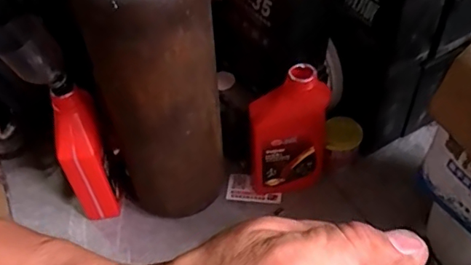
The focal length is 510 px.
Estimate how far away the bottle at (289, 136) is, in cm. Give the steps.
Endpoints: (291, 67), (290, 190)
Actual size: about 18.0 cm
Size in the image = sqrt((291 - 290)^2 + (190 - 67)^2) = 123 px
Distance = focal length * actual size / size in the image = 510 * 18.0 / 123 = 74.6 cm
